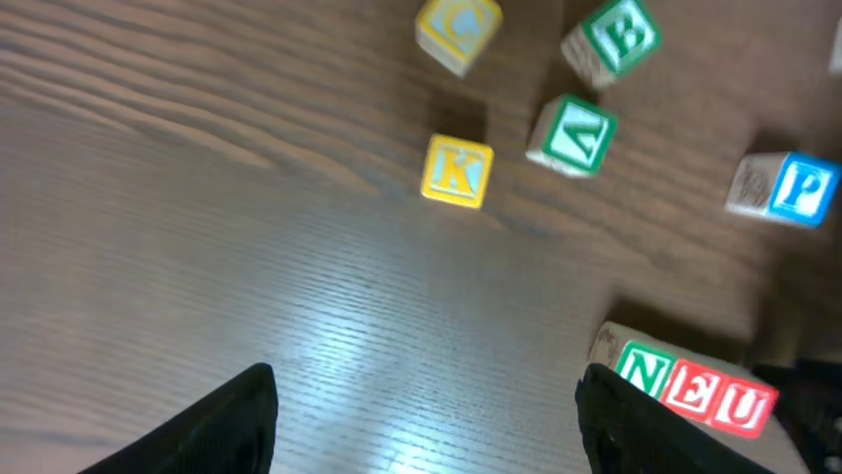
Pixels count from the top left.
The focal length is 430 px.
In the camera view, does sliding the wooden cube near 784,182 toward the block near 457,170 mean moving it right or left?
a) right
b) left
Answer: b)
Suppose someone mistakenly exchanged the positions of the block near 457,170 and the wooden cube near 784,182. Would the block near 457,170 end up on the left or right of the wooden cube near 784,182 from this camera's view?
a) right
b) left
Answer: a)
